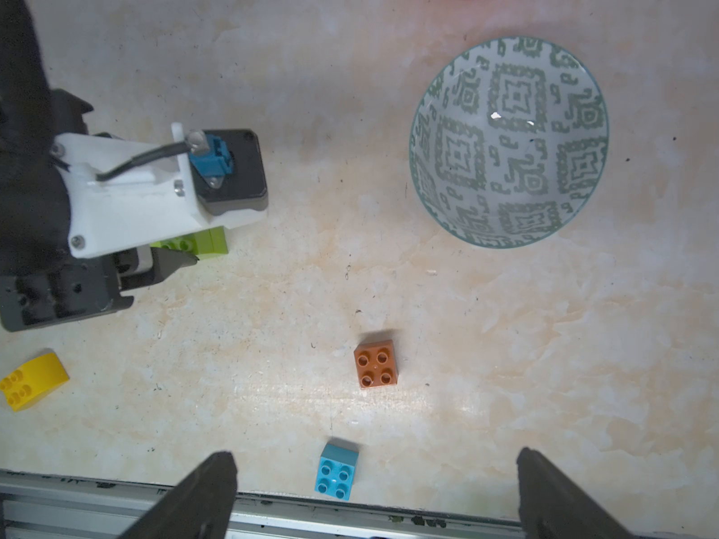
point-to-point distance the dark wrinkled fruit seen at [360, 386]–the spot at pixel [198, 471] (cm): dark wrinkled fruit not found
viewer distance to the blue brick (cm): 25.4
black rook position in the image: not visible
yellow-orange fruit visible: no
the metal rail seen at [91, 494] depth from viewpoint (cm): 32.8
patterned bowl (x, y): [509, 139]
